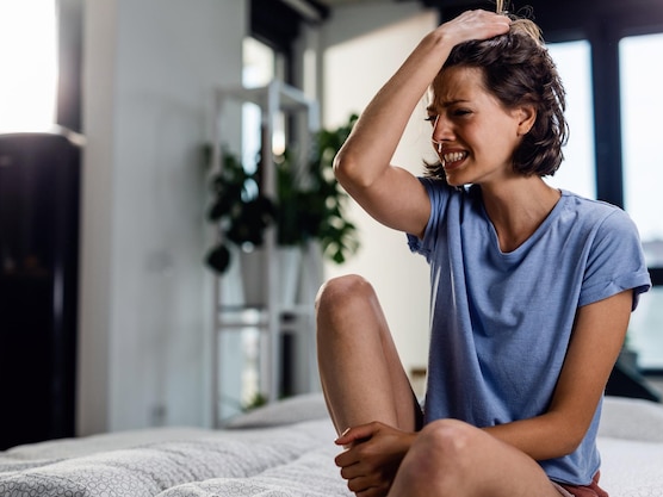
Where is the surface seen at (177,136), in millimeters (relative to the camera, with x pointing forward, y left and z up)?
(3689, 665, 482)

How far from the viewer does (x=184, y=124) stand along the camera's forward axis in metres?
3.74

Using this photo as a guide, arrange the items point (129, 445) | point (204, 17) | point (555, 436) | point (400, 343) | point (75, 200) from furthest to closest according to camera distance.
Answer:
point (400, 343), point (204, 17), point (75, 200), point (129, 445), point (555, 436)

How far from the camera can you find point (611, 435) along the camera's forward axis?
2351 millimetres

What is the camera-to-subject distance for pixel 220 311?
3.64 meters

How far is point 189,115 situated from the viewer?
3.78 metres

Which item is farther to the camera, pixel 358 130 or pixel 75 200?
pixel 75 200

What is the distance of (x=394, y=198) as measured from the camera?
52.1 inches

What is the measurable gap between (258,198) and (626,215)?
8.00 ft

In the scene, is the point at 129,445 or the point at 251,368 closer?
the point at 129,445

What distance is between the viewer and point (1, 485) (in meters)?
1.19

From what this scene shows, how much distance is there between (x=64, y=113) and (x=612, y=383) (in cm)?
243

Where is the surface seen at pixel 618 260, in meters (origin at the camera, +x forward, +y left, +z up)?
(1.19, -0.39, -0.02)

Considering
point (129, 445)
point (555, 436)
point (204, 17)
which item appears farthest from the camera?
point (204, 17)

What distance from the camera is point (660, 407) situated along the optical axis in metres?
2.63

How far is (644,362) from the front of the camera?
4.47 metres

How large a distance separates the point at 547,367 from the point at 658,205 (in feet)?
11.7

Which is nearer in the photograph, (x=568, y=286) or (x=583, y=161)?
(x=568, y=286)

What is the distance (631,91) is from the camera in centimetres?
454

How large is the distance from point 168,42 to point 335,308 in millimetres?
2640

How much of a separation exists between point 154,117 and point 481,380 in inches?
102

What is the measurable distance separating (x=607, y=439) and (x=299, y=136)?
3.11 metres

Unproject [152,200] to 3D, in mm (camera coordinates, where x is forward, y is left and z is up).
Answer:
(3486, 730, 194)
